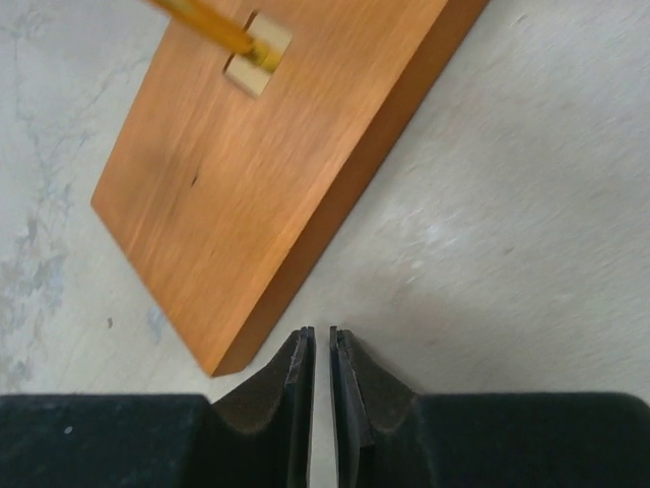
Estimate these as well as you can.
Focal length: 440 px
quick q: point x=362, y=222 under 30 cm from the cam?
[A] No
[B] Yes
B
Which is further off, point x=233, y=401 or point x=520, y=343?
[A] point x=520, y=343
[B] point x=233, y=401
A
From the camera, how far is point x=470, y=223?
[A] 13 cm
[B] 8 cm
A
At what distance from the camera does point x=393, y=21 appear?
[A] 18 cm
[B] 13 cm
B
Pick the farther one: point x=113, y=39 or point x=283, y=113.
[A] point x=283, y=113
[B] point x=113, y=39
B
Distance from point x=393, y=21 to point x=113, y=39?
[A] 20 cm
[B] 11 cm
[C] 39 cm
A
